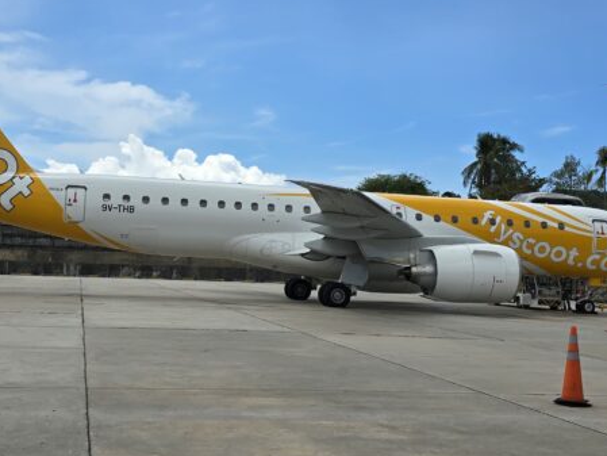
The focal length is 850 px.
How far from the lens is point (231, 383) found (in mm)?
7758

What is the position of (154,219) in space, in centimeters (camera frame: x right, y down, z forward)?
(-364, -19, 2045)

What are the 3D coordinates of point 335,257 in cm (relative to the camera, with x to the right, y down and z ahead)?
(74, 71, 2039)

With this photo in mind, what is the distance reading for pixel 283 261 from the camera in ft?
68.7

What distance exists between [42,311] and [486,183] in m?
64.5

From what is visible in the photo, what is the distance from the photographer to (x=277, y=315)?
1649 cm

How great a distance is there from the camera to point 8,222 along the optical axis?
65.4 ft

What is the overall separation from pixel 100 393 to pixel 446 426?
9.04 feet

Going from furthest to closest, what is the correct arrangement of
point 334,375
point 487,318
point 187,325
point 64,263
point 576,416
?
point 64,263, point 487,318, point 187,325, point 334,375, point 576,416

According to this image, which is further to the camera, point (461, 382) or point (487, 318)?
point (487, 318)

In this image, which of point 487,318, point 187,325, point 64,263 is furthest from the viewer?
point 64,263

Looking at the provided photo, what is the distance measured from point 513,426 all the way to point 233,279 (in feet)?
126

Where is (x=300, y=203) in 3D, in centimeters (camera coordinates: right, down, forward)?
(-10, -61, 2133)

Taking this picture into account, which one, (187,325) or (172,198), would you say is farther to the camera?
(172,198)

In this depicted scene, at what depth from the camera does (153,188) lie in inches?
807

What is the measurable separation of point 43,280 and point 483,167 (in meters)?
52.4

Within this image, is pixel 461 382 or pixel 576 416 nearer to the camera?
pixel 576 416

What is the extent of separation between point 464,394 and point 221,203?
13442mm

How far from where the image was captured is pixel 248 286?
34.6 metres

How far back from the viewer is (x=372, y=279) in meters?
20.3

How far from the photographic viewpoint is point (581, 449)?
5.81m

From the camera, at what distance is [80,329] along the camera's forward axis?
11.9 m

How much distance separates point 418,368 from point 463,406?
233cm
